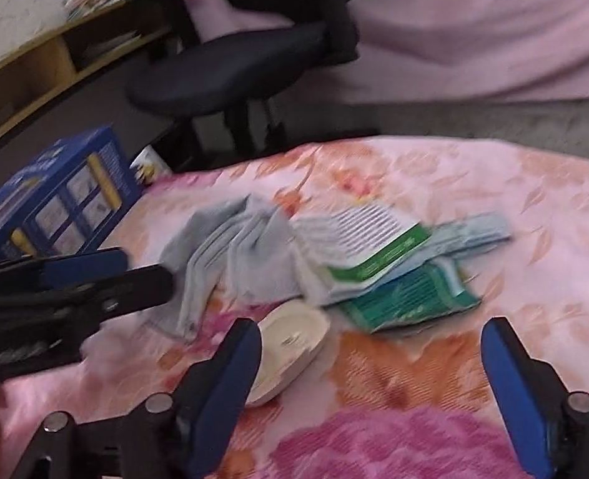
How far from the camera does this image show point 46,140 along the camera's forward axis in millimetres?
1021

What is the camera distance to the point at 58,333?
0.114 meters

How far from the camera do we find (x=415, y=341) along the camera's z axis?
0.165 meters

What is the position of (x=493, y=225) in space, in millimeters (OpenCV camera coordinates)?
(124, -9, 218)

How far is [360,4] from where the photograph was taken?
0.852 m

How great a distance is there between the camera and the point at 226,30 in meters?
1.022

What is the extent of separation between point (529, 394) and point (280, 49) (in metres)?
0.663

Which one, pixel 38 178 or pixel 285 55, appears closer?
pixel 38 178

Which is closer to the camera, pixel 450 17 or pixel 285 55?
pixel 285 55

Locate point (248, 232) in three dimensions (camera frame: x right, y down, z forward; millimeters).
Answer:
(-24, -3, 198)

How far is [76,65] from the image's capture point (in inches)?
32.69

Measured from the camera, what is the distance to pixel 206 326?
193mm

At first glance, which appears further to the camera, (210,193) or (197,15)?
(197,15)

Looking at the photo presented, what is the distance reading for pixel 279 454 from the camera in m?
0.132

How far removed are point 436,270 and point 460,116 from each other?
3.273 ft

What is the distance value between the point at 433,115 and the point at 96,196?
3.334 ft

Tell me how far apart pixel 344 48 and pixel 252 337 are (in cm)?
69.6
